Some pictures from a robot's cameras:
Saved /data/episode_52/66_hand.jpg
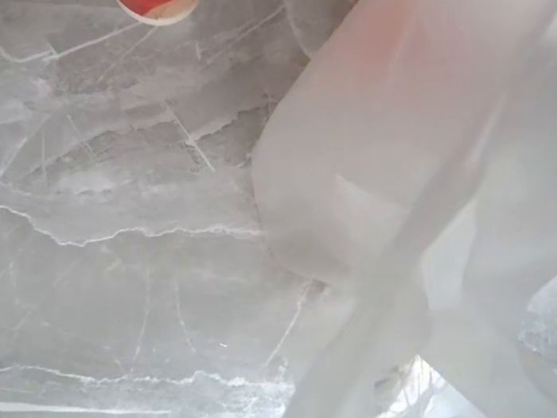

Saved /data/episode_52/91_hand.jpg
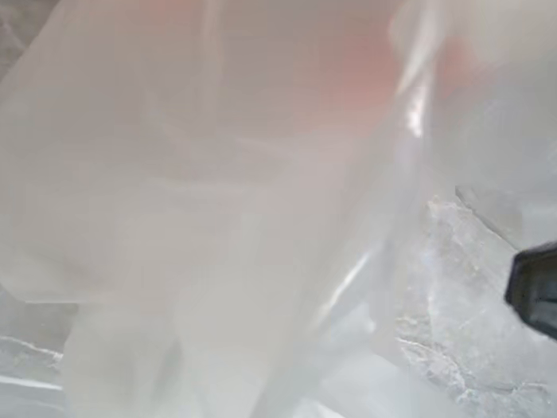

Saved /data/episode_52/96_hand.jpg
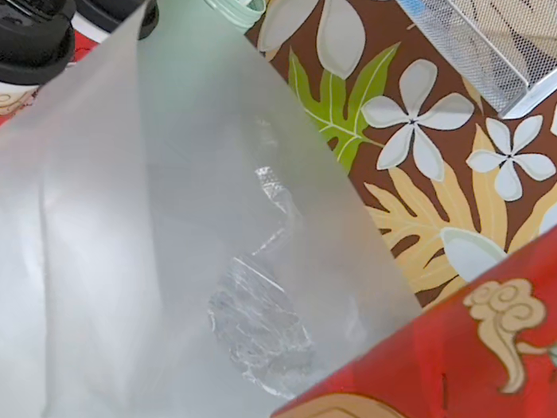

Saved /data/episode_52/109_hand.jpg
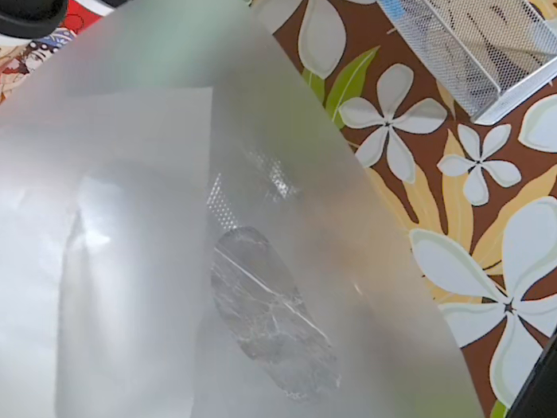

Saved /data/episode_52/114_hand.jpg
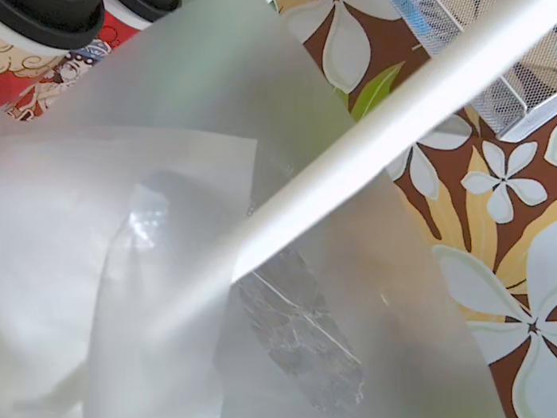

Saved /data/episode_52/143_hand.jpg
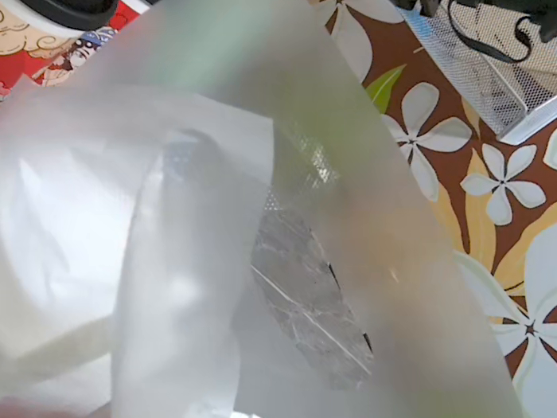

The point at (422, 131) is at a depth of seven hundred sixty-six millimetres.
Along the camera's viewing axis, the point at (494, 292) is seven hundred thirty-two millimetres out.
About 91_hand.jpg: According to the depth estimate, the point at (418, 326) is four hundred eight millimetres from the camera.
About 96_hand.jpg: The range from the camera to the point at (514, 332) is one hundred thirty-two millimetres.
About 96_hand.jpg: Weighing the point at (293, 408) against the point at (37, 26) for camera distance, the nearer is the point at (293, 408).
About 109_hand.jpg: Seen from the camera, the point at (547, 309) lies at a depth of six hundred ninety-eight millimetres.
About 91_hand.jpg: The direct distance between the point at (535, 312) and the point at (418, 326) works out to two hundred eighty millimetres.
